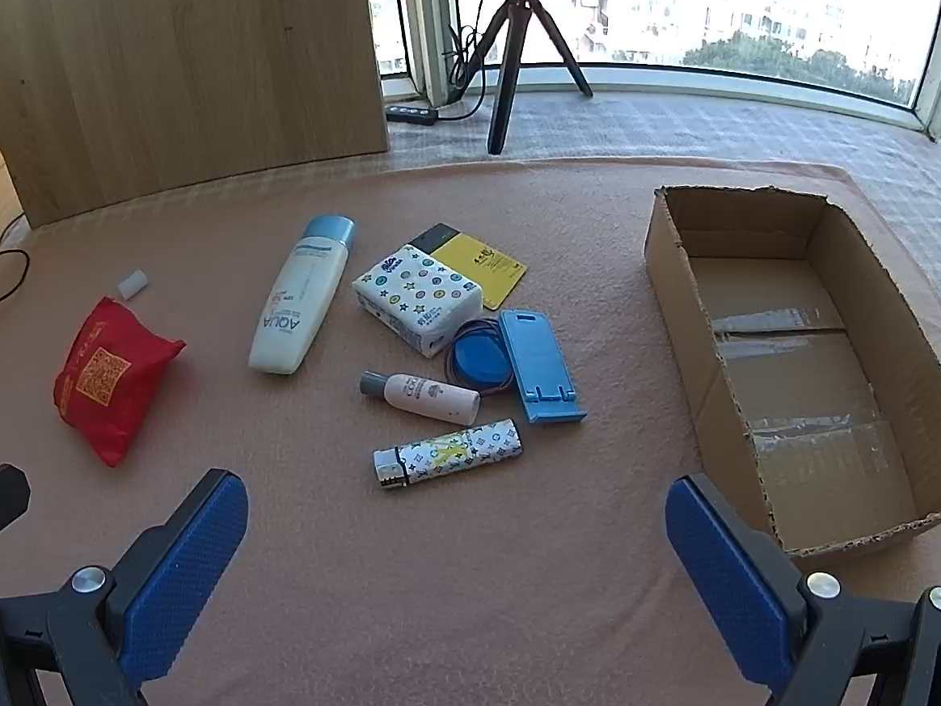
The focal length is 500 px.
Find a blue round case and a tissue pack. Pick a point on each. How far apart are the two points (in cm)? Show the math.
Blue round case: pixel (477, 354), depth ~ 30.3 cm
Tissue pack: pixel (416, 300), depth ~ 31.7 cm
Gap in the image plane ~ 5.1 cm
Depth gap = 31.7 - 30.3 = 1.4 cm
Distance = sqrt(gap in the image plane**2 + depth gap**2) = sqrt(5.1**2 + 1.4**2) = 5.3 cm
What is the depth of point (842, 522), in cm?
21.0
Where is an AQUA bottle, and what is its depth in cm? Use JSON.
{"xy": [299, 300], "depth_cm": 33.0}
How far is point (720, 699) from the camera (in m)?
0.169
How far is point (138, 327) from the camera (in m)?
0.318
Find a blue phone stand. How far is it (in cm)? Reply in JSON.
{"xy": [538, 366], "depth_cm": 29.1}
